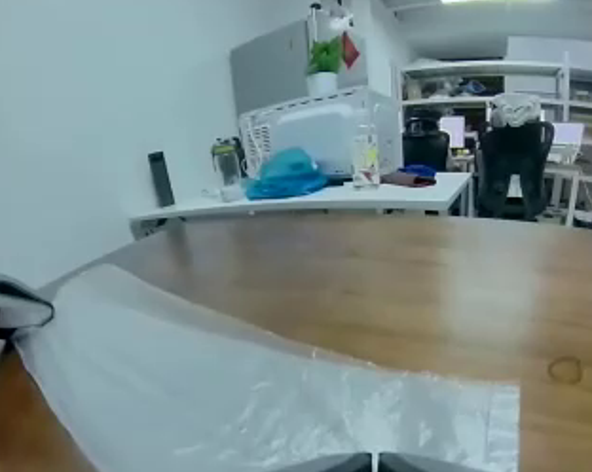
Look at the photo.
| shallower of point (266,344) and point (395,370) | Point (395,370) |
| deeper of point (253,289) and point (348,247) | Point (348,247) |
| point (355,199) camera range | 568 millimeters |
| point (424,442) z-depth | 93 millimeters |
